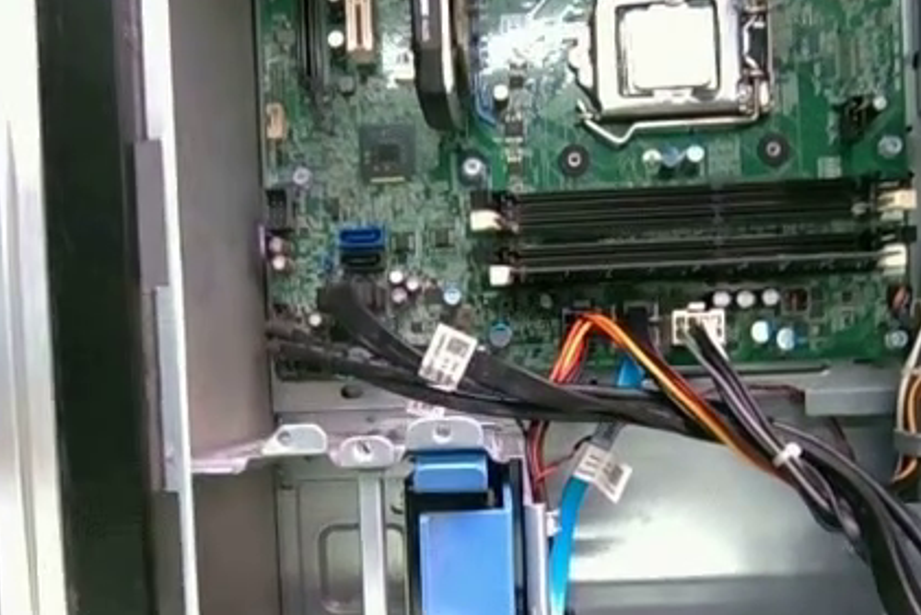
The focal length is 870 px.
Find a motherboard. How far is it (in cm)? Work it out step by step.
Location: (556, 95)
Edge pixels: (261, 122), (908, 122)
Size in the image = 908 - 261 = 647 px
Physical size ≈ 24.6 cm
Depth = focal length * physical size / size in the image = 870 * 24.6 / 647 = 33.1 cm
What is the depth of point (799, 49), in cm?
32.3
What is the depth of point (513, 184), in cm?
33.0
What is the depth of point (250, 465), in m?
0.203
